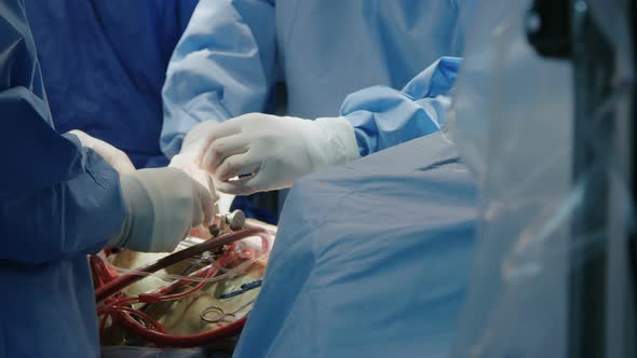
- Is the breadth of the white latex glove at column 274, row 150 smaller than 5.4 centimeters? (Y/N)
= N.
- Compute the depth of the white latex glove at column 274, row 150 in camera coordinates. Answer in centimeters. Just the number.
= 128
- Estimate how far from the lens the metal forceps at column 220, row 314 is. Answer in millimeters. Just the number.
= 1111
